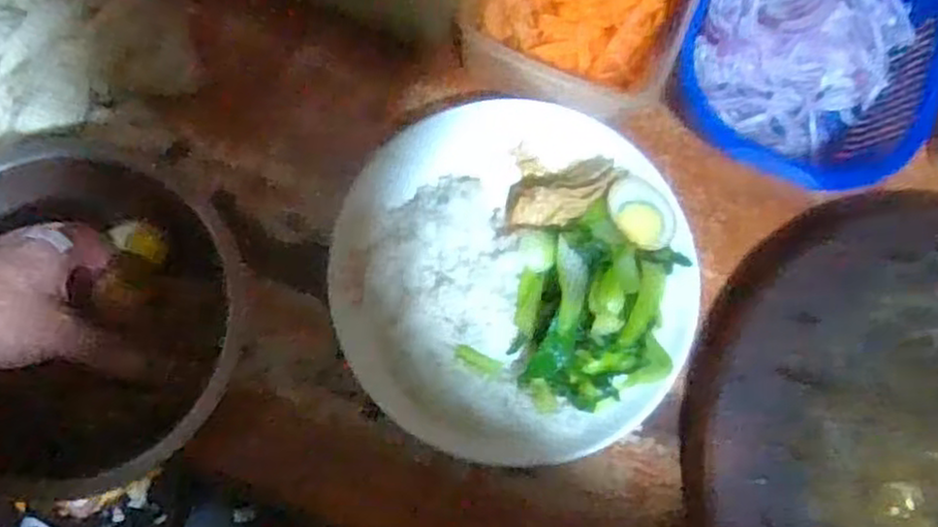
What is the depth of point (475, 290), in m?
0.48
